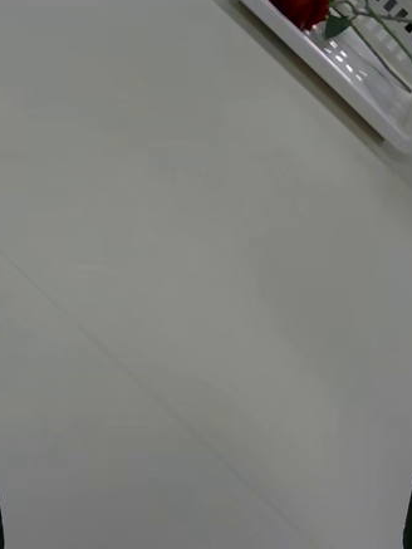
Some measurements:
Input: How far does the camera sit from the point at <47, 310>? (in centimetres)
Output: About 34.2 cm
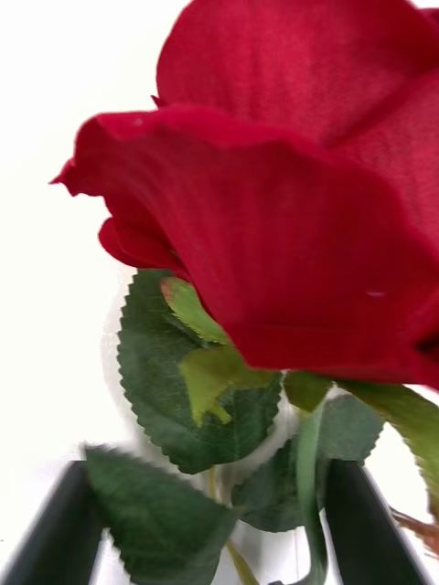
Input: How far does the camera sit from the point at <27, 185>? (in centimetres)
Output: About 10.3 cm
